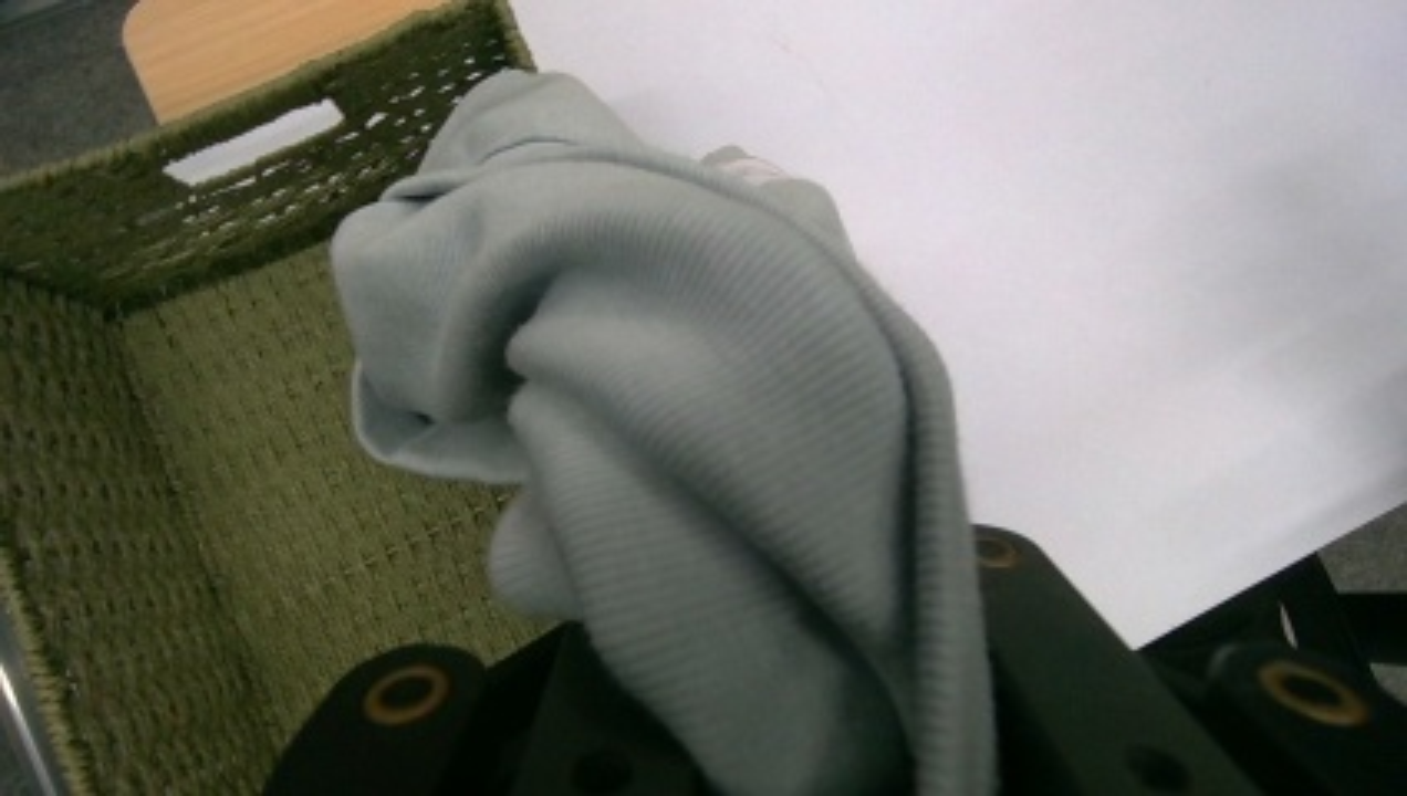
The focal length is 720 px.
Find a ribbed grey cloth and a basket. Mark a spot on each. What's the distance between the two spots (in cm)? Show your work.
Ribbed grey cloth: at (715, 432), depth ≈ 6.3 cm
Basket: at (164, 432), depth ≈ 37.4 cm
Gap in the image plane ≈ 28.4 cm
Depth gap = 37.4 - 6.3 = 31.1 cm
Distance = sqrt(gap in the image plane^2 + depth gap^2) = sqrt(28.4^2 + 31.1^2) = 42.1 cm
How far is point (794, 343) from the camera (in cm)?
6.4
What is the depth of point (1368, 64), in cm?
44.6
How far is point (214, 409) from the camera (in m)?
0.376
